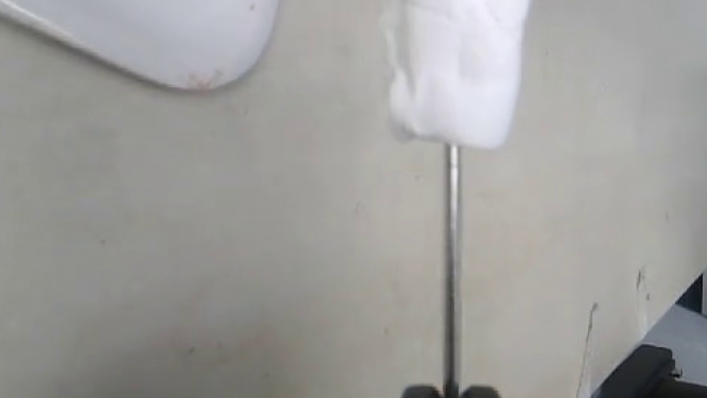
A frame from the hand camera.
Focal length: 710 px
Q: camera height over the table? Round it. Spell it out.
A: fifteen centimetres
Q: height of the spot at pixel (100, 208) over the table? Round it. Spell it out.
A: zero centimetres
